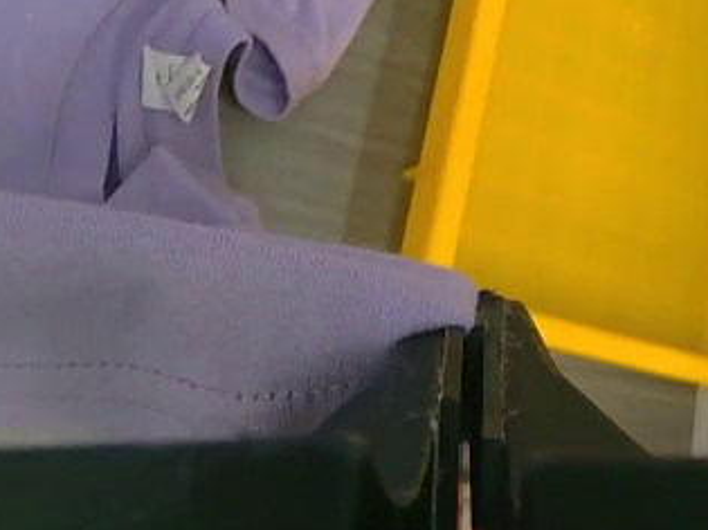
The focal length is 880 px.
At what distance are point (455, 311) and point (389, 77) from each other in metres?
0.29

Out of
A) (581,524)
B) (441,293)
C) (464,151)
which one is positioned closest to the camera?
(581,524)

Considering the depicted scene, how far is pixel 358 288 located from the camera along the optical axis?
0.403 ft

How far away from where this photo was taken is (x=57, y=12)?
0.34 m

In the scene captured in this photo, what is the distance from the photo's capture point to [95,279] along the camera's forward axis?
0.13 meters

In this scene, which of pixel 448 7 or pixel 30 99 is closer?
pixel 30 99

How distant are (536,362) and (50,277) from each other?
7.0 cm

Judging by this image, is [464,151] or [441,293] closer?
[441,293]

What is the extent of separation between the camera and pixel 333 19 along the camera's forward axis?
383 millimetres

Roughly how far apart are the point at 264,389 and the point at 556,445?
0.200 feet

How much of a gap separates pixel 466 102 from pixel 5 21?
171 mm

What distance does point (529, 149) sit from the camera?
1.373 ft

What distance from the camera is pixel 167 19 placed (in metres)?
0.35

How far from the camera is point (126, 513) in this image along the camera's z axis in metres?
0.04

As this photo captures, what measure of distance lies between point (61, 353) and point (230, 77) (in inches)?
9.68

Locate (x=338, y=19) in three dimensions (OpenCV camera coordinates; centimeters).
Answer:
(-0.6, -10.7, 38.4)

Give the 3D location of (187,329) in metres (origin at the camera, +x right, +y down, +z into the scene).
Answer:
(-0.023, 0.009, 0.133)

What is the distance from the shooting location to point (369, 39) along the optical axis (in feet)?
1.29

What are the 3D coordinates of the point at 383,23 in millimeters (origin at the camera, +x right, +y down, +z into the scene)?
(14, -110, 396)

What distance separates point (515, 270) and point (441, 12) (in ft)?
0.42

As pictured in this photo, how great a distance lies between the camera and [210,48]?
352 millimetres

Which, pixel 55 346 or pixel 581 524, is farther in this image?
pixel 55 346

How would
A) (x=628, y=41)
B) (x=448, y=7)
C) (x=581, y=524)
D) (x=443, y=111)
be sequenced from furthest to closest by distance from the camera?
(x=628, y=41), (x=448, y=7), (x=443, y=111), (x=581, y=524)
